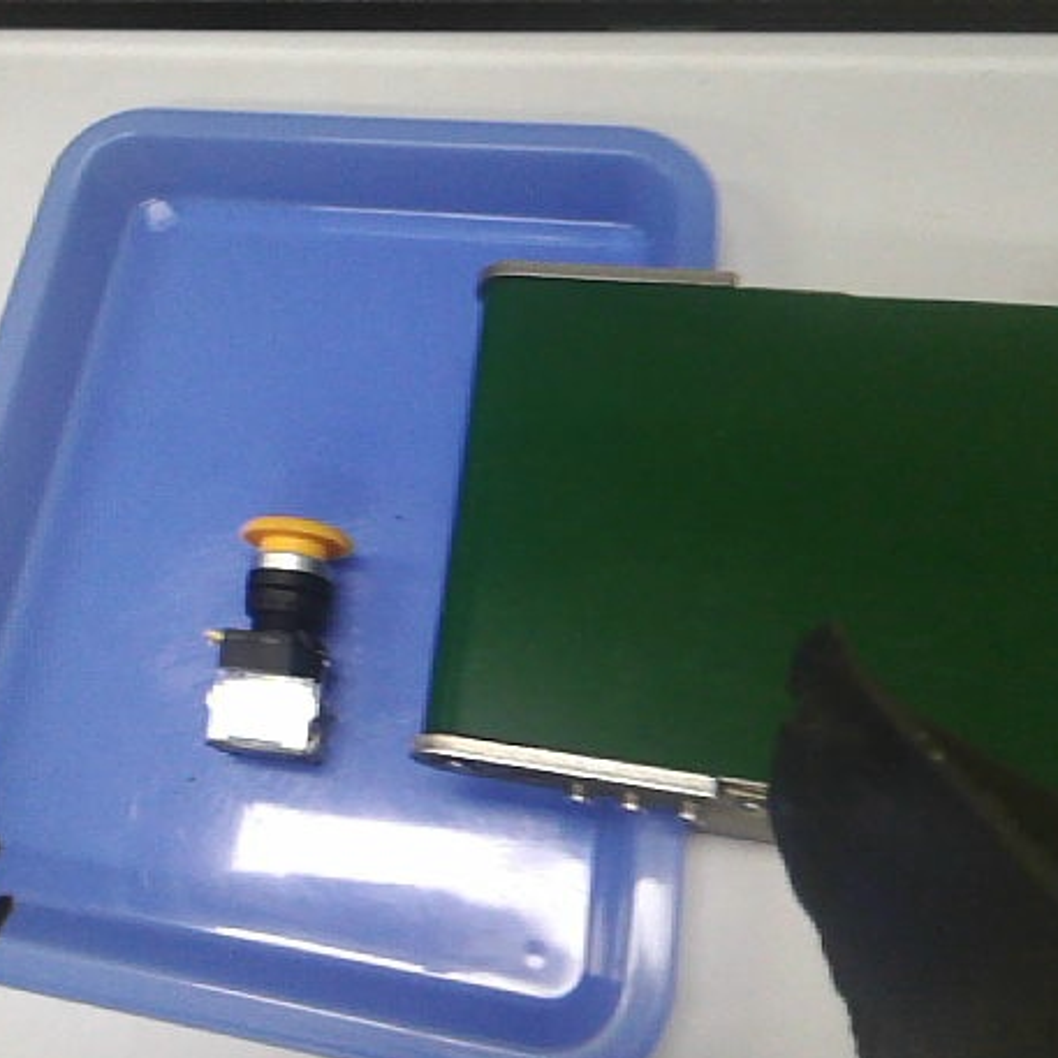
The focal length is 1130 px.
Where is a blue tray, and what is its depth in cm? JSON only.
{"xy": [234, 336], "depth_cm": 44.8}
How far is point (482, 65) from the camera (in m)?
0.49
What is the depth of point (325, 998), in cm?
32.4
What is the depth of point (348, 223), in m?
0.46
